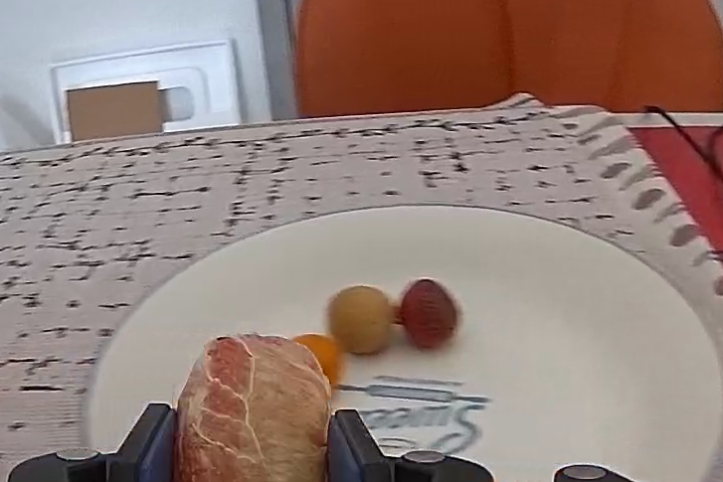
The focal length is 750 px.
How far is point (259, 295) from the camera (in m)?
0.297
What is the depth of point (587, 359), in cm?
24.7
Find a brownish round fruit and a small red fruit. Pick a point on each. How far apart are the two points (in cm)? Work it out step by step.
Brownish round fruit: at (360, 312), depth ≈ 27.5 cm
Small red fruit: at (426, 312), depth ≈ 27.3 cm
Gap across the image ≈ 2.5 cm
Depth gap = 27.5 − 27.3 = 0.2 cm
Distance = √(gap across the image² + depth gap²) = √(2.5² + 0.2²) = 2.5 cm
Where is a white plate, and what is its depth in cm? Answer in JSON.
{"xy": [575, 358], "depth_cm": 25.1}
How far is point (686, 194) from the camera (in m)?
0.378
